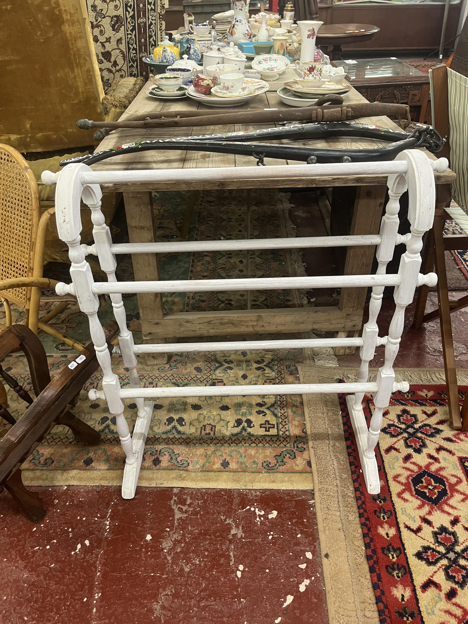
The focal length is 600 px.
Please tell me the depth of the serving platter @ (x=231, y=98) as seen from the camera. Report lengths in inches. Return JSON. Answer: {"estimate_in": 69.9}
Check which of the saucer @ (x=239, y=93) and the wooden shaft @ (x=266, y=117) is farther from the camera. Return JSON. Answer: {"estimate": "saucer"}
